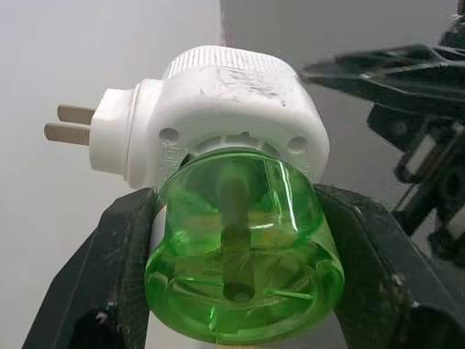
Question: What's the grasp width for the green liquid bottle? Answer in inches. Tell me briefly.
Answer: Around 1.5 in, I'd say.

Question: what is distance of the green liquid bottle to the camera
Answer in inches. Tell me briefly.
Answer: Close to 2.8 in.

